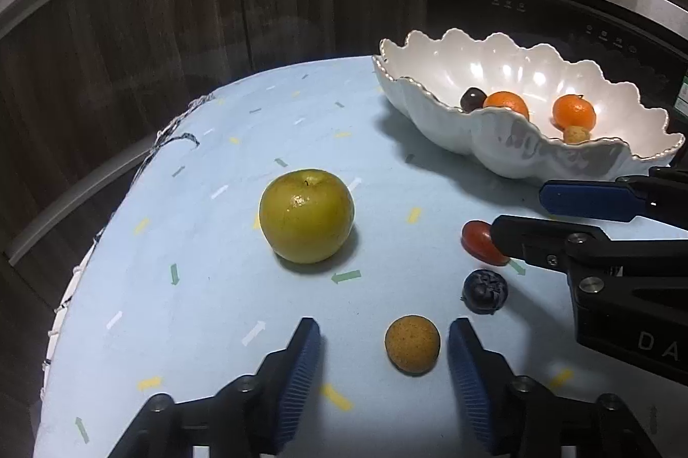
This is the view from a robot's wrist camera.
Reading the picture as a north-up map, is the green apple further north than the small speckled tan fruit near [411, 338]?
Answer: yes
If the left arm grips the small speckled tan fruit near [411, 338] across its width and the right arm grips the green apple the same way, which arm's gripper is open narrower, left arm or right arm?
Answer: left arm
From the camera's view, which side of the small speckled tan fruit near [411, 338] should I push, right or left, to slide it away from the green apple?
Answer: left
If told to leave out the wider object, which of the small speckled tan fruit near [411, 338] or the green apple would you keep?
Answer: the small speckled tan fruit
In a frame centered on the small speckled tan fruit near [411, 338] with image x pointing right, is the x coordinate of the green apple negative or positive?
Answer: negative
